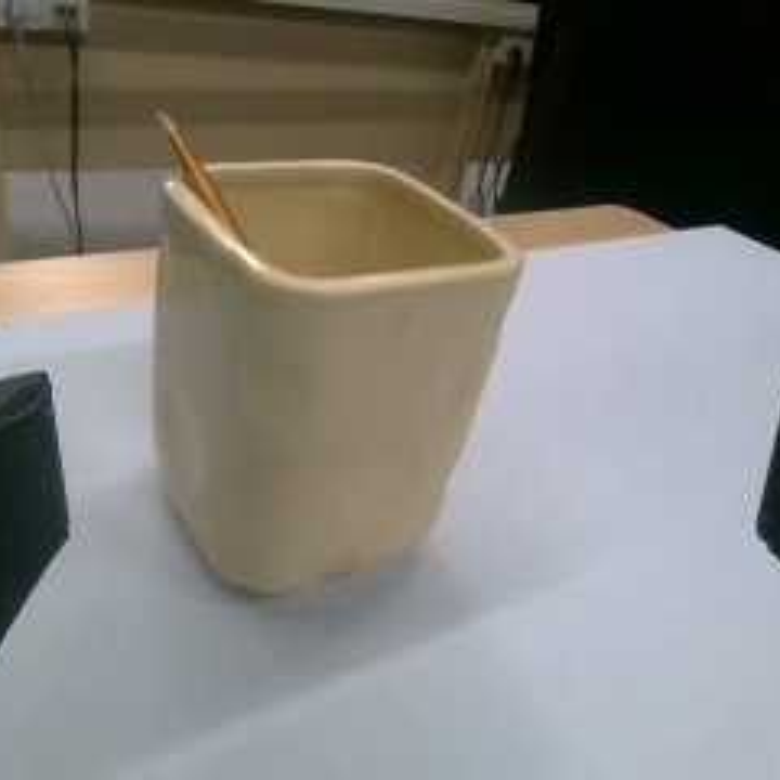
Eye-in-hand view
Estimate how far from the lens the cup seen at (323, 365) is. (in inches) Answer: Looks like 6.5 inches.
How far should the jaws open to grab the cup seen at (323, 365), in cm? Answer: I'd put it at 9.7 centimetres.
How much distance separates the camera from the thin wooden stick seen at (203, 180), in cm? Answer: Roughly 19.1 centimetres.
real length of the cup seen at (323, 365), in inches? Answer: Estimated 5.5 inches.
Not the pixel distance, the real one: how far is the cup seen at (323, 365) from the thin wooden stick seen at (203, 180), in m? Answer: Around 0.066 metres.
